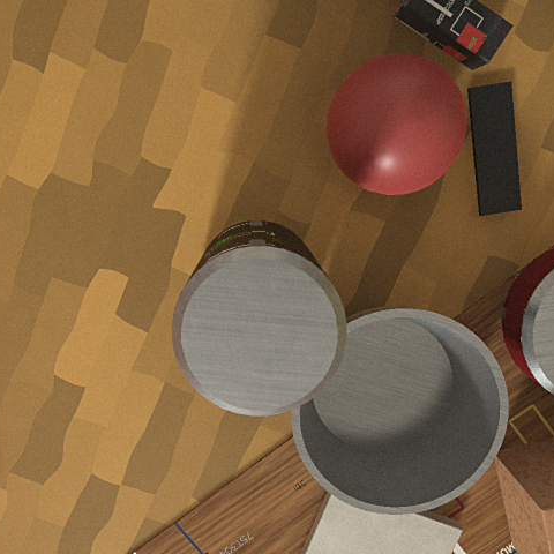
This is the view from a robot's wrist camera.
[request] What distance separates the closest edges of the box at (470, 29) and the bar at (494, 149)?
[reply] 0.9 centimetres
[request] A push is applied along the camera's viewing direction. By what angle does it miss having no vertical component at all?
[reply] 80°
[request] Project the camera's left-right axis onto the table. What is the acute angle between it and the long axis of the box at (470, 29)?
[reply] 32°
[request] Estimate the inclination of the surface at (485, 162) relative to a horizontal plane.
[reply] 0°
